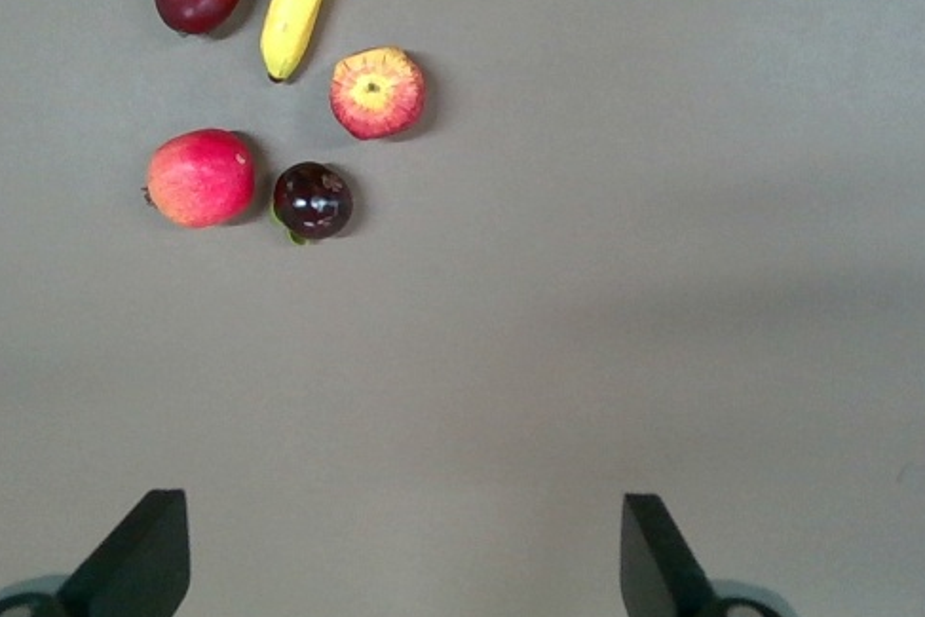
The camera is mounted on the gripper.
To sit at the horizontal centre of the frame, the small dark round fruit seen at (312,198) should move right.
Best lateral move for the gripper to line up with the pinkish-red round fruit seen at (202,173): left.
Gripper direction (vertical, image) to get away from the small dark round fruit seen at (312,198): down.
